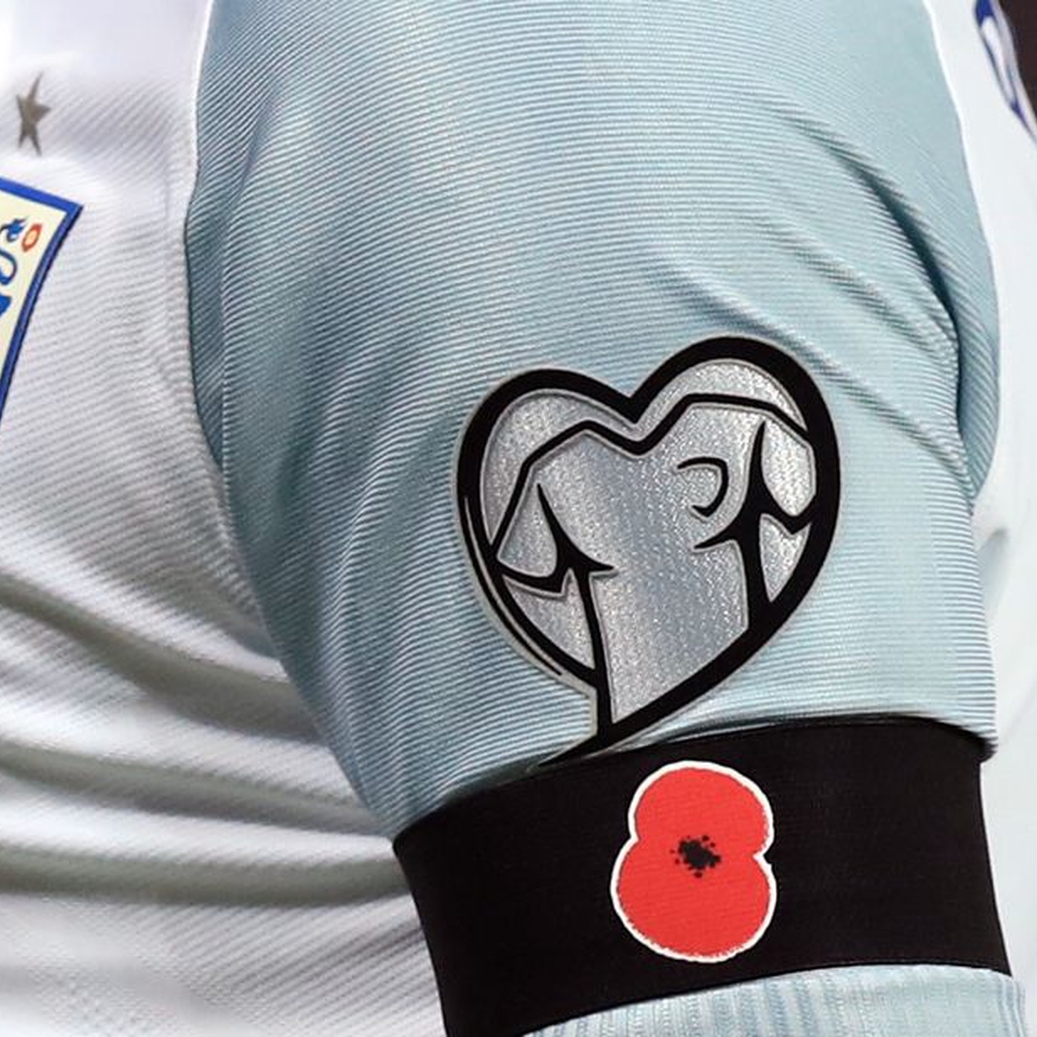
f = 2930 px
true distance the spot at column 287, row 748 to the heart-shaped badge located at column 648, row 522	156 mm
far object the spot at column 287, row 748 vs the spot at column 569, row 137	the spot at column 287, row 748
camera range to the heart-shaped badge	498 mm
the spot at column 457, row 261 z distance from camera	501 mm
